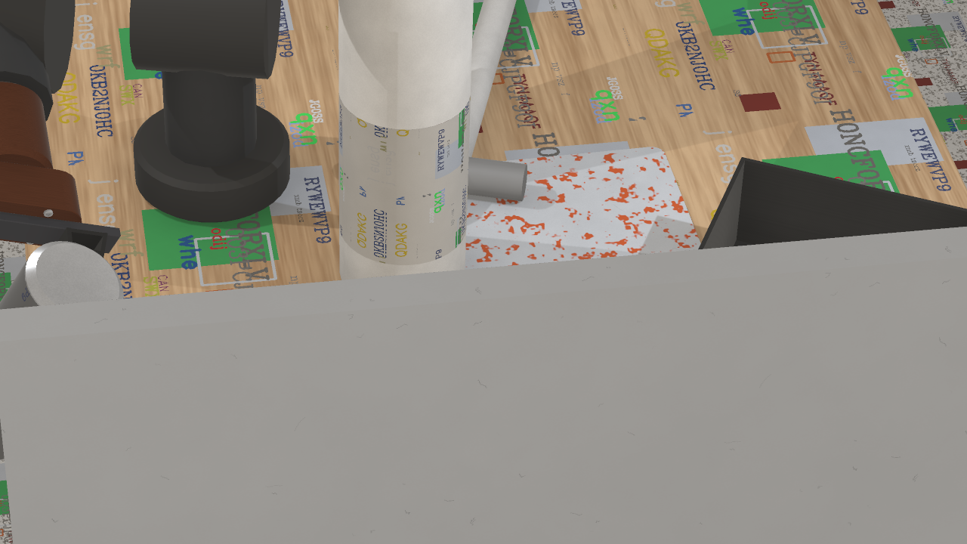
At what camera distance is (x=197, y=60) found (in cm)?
201.9

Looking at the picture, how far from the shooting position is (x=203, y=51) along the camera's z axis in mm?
2011

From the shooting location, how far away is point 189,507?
125.4 centimetres

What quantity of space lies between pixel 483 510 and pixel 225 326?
162 millimetres

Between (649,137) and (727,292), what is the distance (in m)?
0.965

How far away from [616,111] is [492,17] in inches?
5.03

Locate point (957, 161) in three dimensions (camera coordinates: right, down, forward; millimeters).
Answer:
(585, -137, 3626)

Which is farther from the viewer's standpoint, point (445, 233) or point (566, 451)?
point (445, 233)

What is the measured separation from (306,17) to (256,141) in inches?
8.35

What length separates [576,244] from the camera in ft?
6.842

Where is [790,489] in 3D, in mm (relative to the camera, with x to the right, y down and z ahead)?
(137, 97, 1309)

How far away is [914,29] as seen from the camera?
3.845 metres

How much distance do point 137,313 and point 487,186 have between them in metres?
0.928

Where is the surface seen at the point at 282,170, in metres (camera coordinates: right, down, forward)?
(-0.144, -0.073, 2.105)

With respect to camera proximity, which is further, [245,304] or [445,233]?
[445,233]

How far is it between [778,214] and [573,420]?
827 millimetres

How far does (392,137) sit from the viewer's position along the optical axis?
76.02 inches

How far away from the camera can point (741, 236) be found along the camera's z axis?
6.843 feet

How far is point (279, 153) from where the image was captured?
2.102m

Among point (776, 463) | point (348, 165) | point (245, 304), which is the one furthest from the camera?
point (348, 165)

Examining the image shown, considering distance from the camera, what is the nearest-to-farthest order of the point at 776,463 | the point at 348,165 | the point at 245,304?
the point at 245,304 → the point at 776,463 → the point at 348,165

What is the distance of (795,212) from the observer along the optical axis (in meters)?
2.057

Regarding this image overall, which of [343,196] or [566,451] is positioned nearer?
[566,451]
